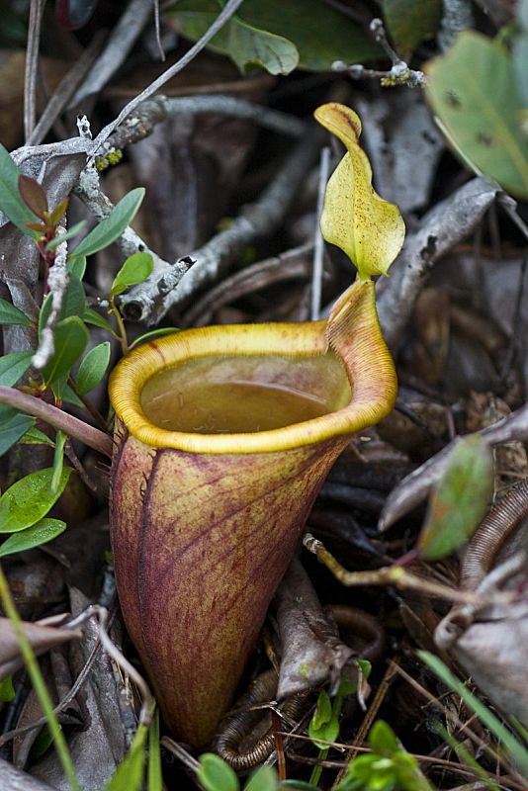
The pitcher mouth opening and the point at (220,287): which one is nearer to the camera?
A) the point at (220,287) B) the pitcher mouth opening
B
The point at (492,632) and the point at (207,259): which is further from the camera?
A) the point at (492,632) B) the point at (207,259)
B
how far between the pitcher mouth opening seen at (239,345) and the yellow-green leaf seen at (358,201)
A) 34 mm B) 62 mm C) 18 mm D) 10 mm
B
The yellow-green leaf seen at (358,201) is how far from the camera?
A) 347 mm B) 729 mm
A
